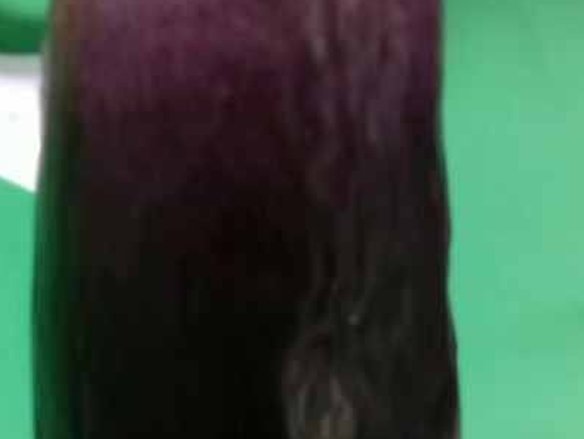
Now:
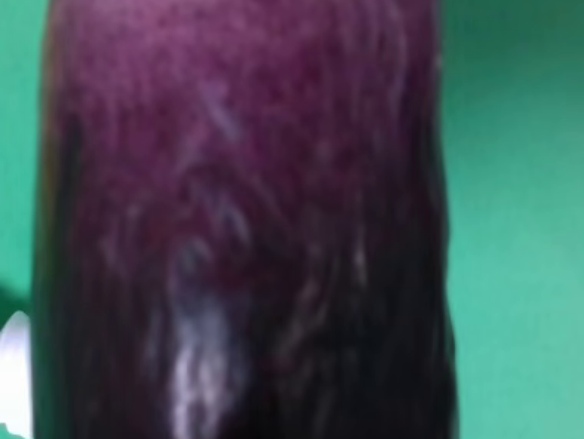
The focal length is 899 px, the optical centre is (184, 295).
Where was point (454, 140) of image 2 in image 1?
out of view
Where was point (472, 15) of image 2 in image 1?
out of view
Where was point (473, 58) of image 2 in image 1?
out of view
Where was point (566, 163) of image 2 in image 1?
out of view
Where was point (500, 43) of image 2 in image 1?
out of view
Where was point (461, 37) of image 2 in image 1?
out of view
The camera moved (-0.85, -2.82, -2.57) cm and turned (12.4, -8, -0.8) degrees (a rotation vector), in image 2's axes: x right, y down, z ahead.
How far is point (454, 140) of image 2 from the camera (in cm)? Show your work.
In image 1: out of view, so can't triangulate
Depth ≈ 28.8 cm
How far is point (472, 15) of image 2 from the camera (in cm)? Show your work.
In image 1: out of view, so can't triangulate
Depth ≈ 28.5 cm
